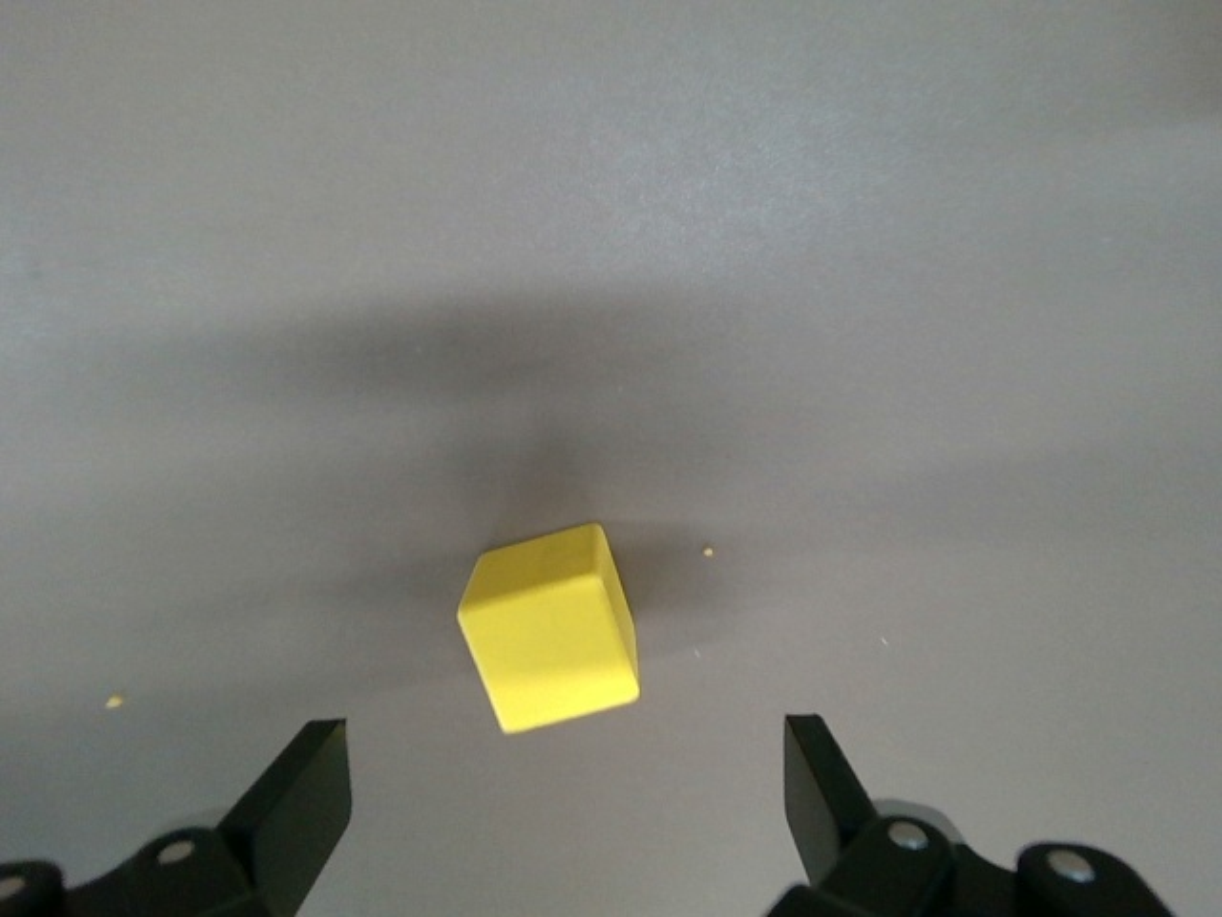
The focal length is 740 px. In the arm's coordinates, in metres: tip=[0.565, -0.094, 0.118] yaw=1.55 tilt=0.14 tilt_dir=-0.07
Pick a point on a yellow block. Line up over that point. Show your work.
Yellow block: at (545, 619)
Going straight down, the gripper lands at: (580, 591)
Error right in the image ≈ -0.012 m
Error up in the image ≈ -0.010 m
Image right, in the arm's axes = (cos(yaw), sin(yaw)) = (cos(1.55), sin(1.55)) = (0.021, 1.000)
Image up, in the arm's axes = (-sin(yaw), cos(yaw)) = (-1.000, 0.021)
Move = error right · image right + error up · image up = -0.012 · (0.021, 1.000) + (-0.010) · (-1.000, 0.021) = (0.010, -0.012) m
Target = tip + move = (0.565, -0.094) + (0.010, -0.012) = (0.575, -0.106) m
Length of the move = √(0.010² + (-0.012)²) = 0.016 m
Already lined up (within 0.02 m)? 0.016 < 0.02, so yes
